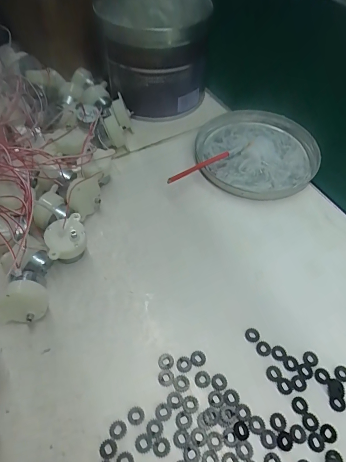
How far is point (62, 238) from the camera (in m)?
0.263
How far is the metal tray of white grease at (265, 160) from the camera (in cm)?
37.3
